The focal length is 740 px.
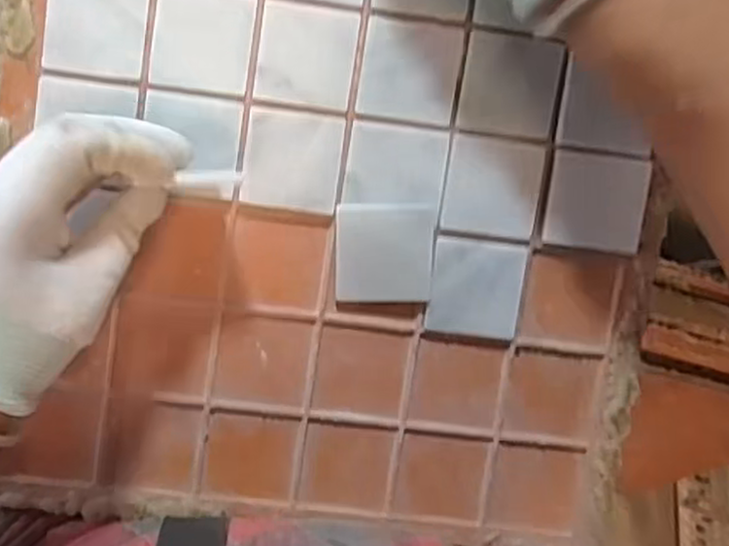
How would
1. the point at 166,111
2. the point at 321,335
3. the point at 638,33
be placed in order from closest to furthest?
the point at 638,33 → the point at 166,111 → the point at 321,335

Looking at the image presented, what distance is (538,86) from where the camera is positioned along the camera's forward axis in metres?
0.385

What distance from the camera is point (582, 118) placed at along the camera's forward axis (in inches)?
15.31

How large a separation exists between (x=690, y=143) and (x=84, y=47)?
26.7 centimetres

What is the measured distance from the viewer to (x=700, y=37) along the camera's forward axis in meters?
0.293

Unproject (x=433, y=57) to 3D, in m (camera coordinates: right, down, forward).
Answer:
(0.033, -0.106, 0.370)

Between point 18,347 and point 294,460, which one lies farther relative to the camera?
point 294,460

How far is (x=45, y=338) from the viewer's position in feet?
0.866

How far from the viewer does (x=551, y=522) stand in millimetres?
421

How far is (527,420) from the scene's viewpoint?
1.351 feet

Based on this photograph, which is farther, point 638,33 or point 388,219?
point 388,219

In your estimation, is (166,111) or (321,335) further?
(321,335)

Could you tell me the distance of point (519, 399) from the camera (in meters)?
0.410

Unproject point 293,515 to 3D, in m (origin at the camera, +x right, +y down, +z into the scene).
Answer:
(-0.038, 0.126, 0.387)

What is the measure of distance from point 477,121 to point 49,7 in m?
0.217

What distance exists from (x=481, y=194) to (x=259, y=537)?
7.88 inches

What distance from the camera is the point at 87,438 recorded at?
36.1 centimetres

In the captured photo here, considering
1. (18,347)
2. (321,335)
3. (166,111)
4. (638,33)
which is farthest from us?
(321,335)

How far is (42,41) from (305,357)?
0.204m

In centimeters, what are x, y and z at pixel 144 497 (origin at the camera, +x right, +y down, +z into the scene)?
(-11.3, 11.6, 37.0)

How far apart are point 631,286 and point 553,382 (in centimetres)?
6.4

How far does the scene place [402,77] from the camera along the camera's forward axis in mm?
368

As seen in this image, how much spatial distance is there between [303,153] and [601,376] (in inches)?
7.77
